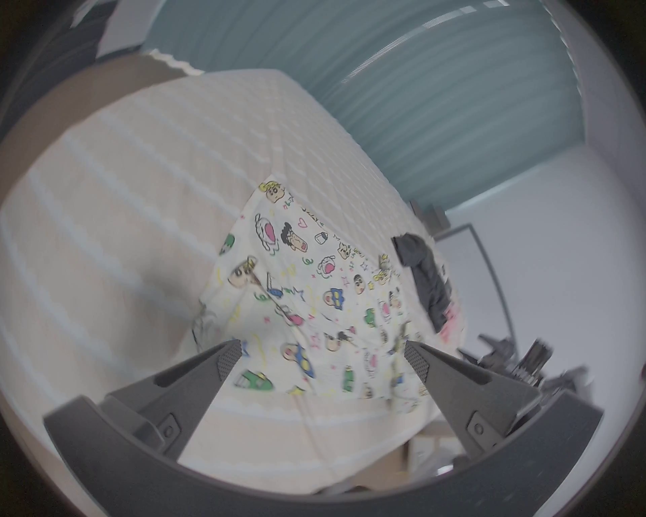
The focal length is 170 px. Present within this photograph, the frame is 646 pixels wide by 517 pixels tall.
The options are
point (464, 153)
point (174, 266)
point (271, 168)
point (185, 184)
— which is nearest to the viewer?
point (174, 266)

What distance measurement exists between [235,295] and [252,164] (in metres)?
0.251

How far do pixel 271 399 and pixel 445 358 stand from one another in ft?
0.672

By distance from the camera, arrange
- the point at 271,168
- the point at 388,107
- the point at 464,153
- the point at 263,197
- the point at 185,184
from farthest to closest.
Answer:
the point at 464,153 > the point at 388,107 > the point at 271,168 > the point at 263,197 > the point at 185,184

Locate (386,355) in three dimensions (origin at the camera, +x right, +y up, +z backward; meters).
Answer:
(0.136, -0.207, -0.330)

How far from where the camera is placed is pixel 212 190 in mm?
224

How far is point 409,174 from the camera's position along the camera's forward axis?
1.415 meters

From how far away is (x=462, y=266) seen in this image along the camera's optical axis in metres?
1.331

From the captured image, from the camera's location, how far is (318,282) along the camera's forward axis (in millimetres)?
305

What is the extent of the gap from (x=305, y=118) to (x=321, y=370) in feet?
2.622

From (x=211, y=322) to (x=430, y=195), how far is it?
2.047 meters

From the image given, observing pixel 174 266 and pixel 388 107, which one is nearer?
pixel 174 266

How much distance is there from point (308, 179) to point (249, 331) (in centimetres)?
37.2

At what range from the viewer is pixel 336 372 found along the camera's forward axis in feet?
0.775

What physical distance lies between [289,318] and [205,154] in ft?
0.962

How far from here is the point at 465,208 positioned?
5.030 ft

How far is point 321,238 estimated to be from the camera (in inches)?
14.27

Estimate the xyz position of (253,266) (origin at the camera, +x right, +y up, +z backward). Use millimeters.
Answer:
(-92, -10, -223)

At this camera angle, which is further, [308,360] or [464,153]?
[464,153]

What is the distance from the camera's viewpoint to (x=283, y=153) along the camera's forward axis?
1.248ft

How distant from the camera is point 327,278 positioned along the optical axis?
330 mm

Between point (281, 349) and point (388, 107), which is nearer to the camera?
point (281, 349)

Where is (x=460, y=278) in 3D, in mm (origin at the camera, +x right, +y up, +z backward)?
(1230, -176, -1304)
